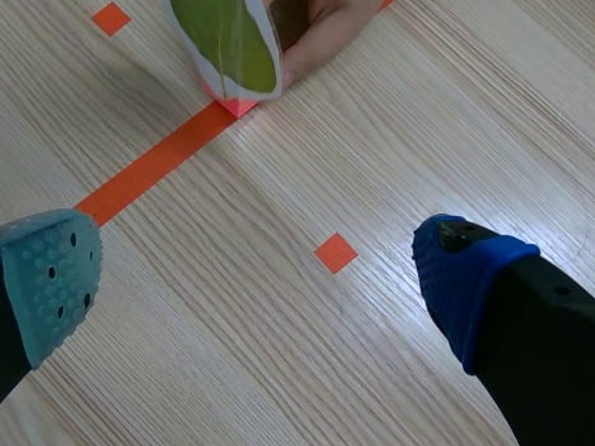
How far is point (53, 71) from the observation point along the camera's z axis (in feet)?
1.04

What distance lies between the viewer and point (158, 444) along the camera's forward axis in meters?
0.27

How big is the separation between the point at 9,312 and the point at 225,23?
18.7 cm

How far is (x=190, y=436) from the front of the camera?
26.8 cm

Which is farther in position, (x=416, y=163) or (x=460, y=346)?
(x=416, y=163)

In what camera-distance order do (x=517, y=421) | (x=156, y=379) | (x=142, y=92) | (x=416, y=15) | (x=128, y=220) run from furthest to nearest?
(x=416, y=15), (x=142, y=92), (x=128, y=220), (x=156, y=379), (x=517, y=421)

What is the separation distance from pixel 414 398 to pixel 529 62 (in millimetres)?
254

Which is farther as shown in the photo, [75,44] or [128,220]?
[75,44]

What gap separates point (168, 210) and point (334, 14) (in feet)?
0.53

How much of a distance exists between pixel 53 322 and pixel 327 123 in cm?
24.9

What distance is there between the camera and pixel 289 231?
0.30m

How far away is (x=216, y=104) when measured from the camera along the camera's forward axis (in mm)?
324

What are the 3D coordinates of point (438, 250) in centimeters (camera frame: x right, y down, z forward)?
(3.2, 0.6, 11.0)

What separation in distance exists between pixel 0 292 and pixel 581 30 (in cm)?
42.4

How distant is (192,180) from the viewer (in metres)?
0.31

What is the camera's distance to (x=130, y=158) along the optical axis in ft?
1.01

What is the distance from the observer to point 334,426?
277 mm

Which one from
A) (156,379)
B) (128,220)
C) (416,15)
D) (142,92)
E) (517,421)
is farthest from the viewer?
(416,15)

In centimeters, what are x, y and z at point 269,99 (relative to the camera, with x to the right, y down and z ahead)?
(-1.7, -7.4, 29.7)

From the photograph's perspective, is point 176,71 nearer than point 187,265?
No

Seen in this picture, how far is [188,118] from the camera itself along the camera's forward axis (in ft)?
1.05

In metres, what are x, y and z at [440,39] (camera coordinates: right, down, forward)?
(0.104, -0.134, 0.356)

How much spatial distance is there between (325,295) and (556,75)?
9.44 inches
